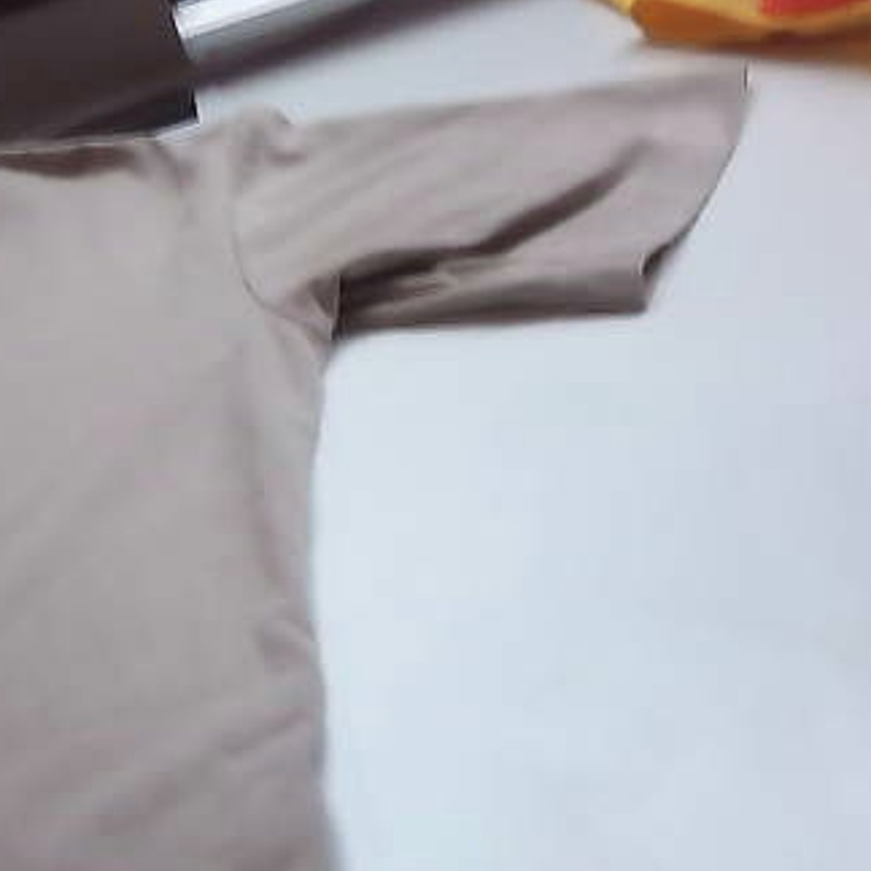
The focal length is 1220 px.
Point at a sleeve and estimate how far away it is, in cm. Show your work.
Pixel: (513, 208)
Edges: (236, 233), (711, 186)
Size in the image = √((711 - 236)² + (233 - 186)²) = 477 px
True size ≈ 20.0 cm
Depth = focal length · true size / size in the image = 1220 · 20.0 / 477 = 51.2 cm
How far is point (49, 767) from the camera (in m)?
0.334
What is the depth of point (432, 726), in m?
0.310
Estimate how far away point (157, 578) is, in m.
0.379
